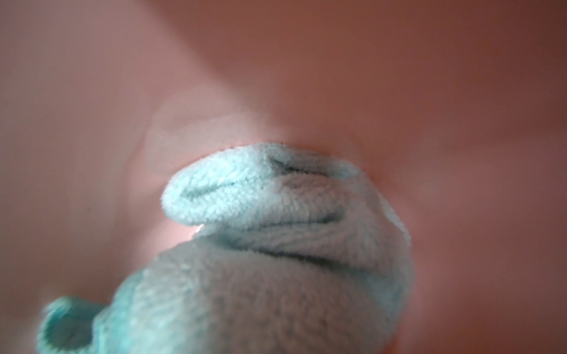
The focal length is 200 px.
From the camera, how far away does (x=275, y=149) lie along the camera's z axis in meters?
0.08

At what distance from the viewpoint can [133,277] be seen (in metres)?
0.07

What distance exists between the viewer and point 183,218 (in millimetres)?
76
